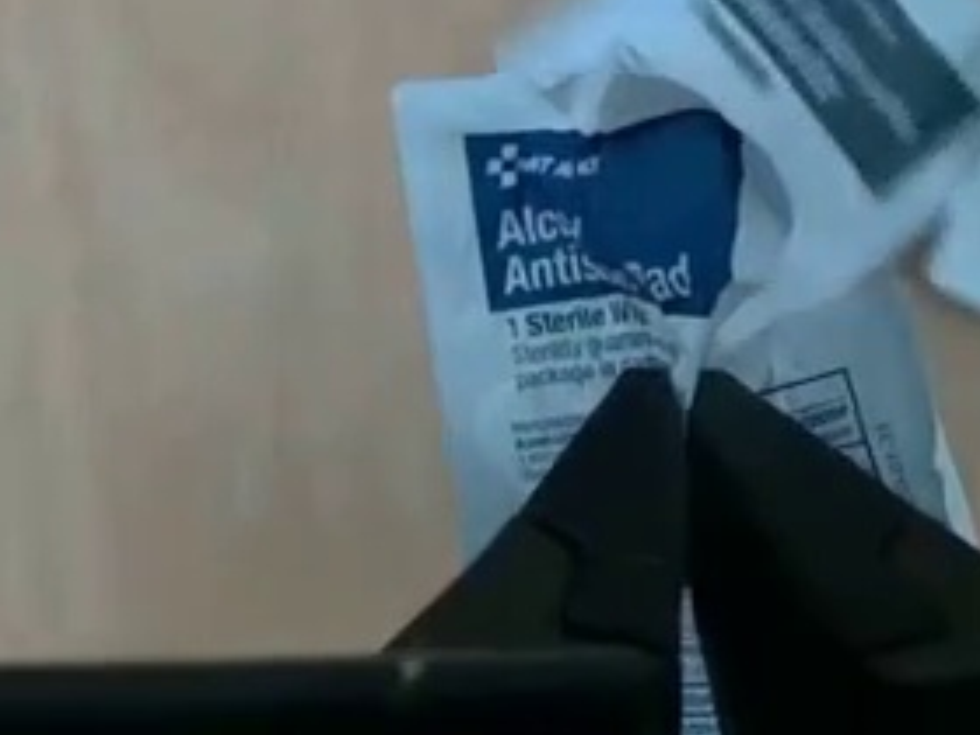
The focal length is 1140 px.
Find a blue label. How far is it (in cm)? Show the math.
Pixel: (603, 204)
Edge pixels: (477, 215), (736, 215)
Apparent span = 736 - 477 = 259 px
Real span ≈ 3.1 cm
Depth = focal length · real span / apparent span = 1140 · 3.1 / 259 = 13.6 cm
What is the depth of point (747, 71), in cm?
13.9
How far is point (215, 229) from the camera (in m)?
0.138
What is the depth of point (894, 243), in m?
0.137
